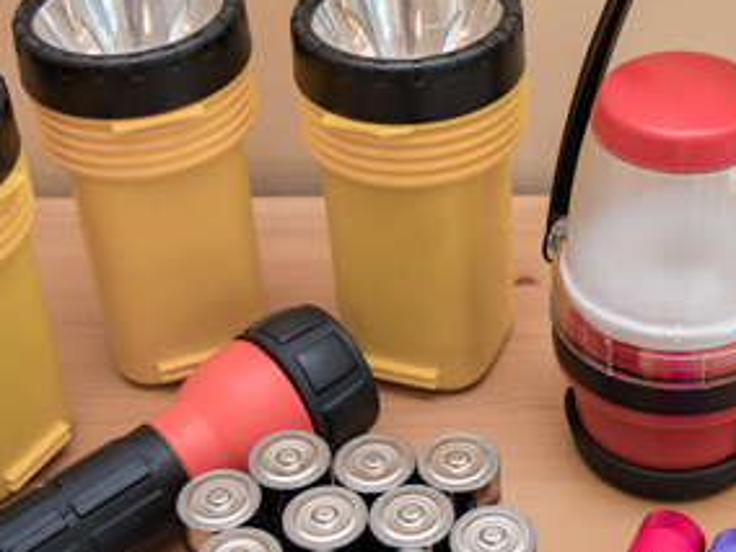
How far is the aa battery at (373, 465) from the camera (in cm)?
62.5
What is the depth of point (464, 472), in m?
0.622
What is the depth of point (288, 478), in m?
0.623
